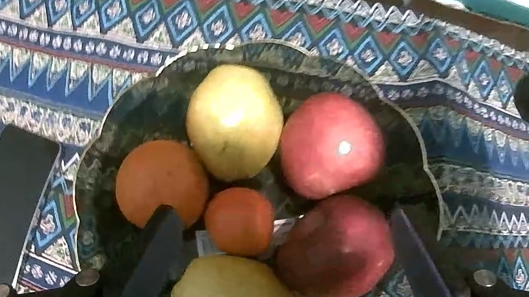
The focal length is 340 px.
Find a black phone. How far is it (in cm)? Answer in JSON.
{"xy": [5, 205], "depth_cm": 20.1}
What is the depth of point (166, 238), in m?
0.09
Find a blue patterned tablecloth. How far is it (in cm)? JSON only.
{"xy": [68, 35], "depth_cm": 27.3}
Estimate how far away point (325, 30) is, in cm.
31.0
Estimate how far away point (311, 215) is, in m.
0.20
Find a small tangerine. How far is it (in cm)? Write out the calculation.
Pixel: (238, 222)
Edge pixels: (203, 219), (273, 224)
Apparent size = √((273 − 203)² + (224 − 219)²) = 70 px
Real size ≈ 4.4 cm
Depth = focal length × real size / apparent size = 340 × 4.4 / 70 = 21.4 cm
